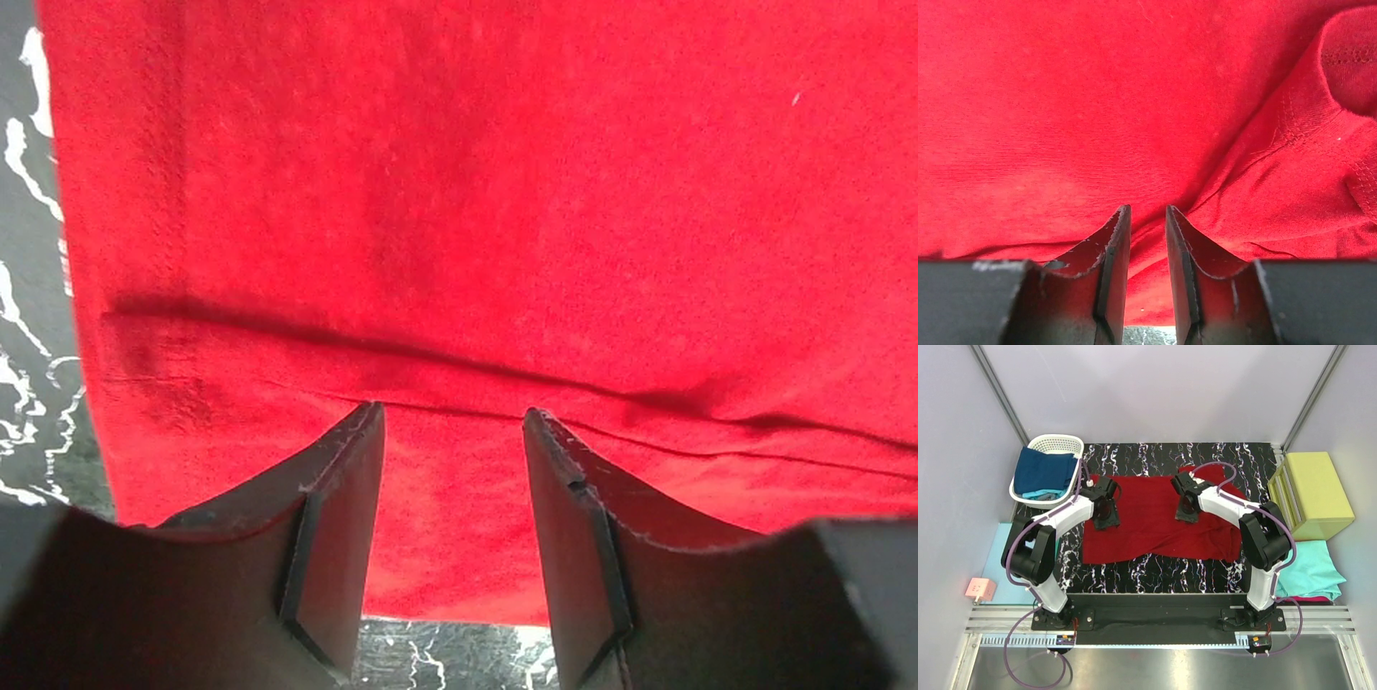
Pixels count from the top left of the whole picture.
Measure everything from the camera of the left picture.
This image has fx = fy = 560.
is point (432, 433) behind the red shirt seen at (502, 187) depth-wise Yes
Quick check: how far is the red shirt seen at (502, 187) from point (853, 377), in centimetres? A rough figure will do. 15 centimetres
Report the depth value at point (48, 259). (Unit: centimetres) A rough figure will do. 15 centimetres
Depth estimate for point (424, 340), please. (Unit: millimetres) 173 millimetres
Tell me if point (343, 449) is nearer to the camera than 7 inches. Yes
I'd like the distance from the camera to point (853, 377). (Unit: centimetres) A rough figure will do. 20 centimetres
